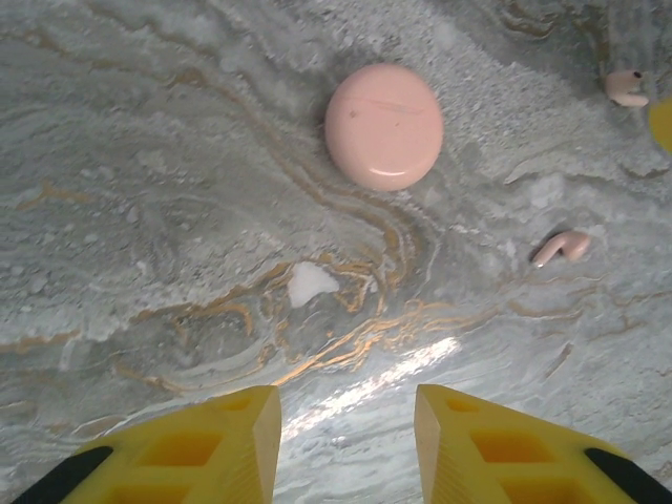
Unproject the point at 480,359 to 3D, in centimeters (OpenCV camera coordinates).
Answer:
(7.0, 5.3, 20.5)

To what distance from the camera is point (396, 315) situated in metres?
0.188

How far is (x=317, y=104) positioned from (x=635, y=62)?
0.616 ft

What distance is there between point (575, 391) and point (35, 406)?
0.255 m

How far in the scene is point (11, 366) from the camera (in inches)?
5.49

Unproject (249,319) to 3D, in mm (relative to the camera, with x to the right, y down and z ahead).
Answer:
(-37, 27, 166)

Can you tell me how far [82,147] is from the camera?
0.142 m

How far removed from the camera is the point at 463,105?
19.1 centimetres

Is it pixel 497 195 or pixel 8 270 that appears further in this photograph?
pixel 497 195

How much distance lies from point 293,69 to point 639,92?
0.197 metres

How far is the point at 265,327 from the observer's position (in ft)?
0.551

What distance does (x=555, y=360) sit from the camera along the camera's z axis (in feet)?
0.729

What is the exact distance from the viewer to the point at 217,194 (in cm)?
15.8

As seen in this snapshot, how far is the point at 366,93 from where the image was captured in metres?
0.154

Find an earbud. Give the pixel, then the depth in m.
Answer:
[562, 247], 0.211 m

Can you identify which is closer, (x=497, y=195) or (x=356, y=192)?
(x=356, y=192)

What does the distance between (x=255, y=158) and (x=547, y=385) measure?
0.192 m

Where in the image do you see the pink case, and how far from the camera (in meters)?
(383, 126), 0.156 meters

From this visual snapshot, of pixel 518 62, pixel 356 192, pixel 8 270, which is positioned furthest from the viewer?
pixel 518 62
